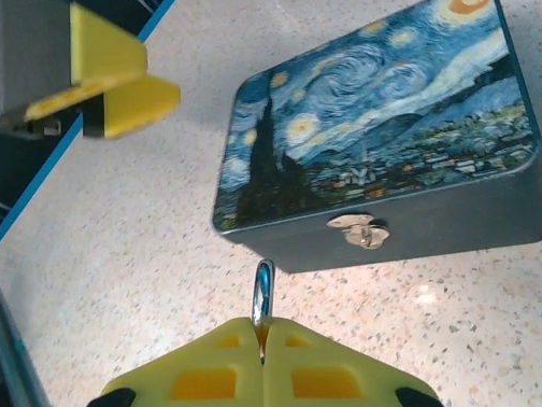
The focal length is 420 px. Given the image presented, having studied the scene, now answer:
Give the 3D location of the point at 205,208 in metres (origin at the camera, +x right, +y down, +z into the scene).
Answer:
(-0.060, 0.004, 0.386)

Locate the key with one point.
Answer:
(261, 298)

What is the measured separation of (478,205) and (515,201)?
0.049 feet

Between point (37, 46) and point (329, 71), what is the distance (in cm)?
16.2

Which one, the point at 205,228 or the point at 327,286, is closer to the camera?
the point at 327,286

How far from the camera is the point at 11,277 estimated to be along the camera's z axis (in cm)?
54.7

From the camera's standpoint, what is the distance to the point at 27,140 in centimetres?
68.2

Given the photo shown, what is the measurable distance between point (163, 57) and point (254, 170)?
0.428 metres

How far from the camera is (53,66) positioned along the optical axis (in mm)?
177

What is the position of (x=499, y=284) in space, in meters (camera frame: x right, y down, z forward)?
(0.118, 0.042, 0.222)

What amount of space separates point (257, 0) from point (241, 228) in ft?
1.291

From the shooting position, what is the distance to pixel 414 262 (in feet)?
0.829

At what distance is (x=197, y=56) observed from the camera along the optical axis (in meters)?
0.546

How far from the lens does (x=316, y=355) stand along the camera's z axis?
7.5 cm

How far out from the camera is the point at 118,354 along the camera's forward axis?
35.8 cm

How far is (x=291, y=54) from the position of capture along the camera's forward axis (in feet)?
1.392

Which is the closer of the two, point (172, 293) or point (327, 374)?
point (327, 374)

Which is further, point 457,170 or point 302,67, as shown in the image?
point 302,67
